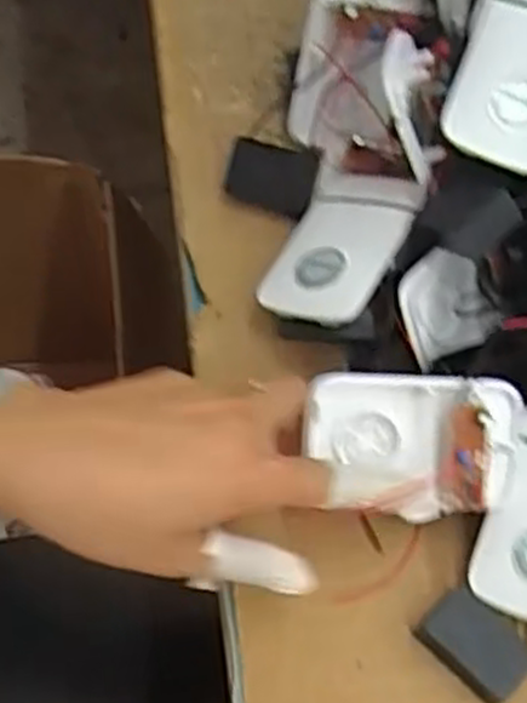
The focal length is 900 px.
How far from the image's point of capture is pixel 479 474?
1.287ft

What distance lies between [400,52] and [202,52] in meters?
0.160

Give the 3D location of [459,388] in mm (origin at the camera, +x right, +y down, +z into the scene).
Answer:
(86, 17, 400)

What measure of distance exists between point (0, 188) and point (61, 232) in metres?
0.076

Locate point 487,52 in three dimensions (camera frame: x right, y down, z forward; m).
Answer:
(0.103, -0.136, 0.440)

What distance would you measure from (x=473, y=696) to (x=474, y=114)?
264 mm

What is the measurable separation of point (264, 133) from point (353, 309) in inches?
5.59

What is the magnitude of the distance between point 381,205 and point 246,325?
9.2 centimetres

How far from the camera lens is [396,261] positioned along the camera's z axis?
45.3 cm

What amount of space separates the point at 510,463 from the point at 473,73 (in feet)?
0.595

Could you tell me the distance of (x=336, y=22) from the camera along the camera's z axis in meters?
0.502

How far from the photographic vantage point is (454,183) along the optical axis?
0.445m

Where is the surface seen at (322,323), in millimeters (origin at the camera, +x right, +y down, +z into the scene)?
(28, -12, 437)

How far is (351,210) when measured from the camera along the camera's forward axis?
0.483m

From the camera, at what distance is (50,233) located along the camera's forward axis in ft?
3.317

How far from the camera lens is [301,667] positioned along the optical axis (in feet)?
1.294

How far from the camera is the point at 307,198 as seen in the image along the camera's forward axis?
0.502 meters

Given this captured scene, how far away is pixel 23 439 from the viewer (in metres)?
0.320

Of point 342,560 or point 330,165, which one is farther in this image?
point 330,165

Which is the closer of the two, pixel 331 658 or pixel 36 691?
pixel 331 658
